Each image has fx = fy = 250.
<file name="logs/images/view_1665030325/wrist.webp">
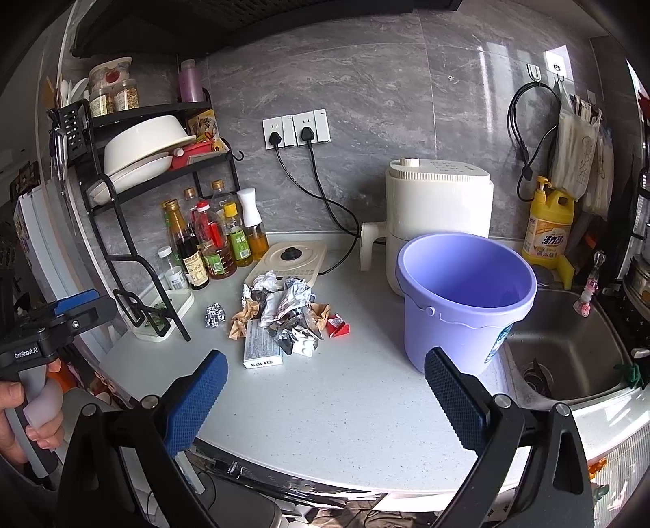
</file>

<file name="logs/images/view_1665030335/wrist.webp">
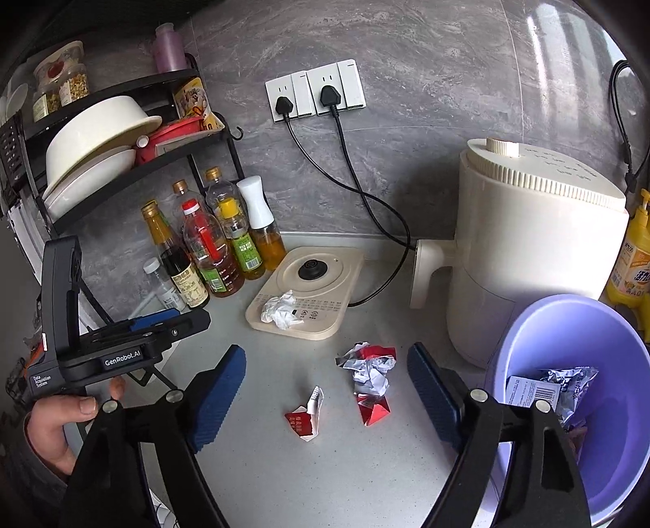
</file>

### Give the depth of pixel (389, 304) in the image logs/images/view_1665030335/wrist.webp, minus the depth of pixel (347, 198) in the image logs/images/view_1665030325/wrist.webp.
-0.223 meters

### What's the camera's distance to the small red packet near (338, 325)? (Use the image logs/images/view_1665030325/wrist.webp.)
0.449 meters

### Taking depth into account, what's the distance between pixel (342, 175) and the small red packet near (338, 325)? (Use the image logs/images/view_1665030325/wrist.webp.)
0.378 meters

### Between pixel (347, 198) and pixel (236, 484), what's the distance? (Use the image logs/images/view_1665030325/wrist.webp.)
0.745 meters

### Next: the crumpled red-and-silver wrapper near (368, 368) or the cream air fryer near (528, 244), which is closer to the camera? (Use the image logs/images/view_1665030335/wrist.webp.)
the cream air fryer

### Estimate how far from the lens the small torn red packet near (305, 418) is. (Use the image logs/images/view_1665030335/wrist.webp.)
0.270 meters

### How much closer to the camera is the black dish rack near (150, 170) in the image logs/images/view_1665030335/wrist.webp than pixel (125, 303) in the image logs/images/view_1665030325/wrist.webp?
0.146 meters

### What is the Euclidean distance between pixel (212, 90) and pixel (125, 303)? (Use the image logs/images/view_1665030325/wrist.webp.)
0.624 meters

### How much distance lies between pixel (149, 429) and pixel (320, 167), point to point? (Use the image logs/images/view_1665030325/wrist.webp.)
0.643 meters

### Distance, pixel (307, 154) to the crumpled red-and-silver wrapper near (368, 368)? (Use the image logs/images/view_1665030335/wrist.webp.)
0.367 meters

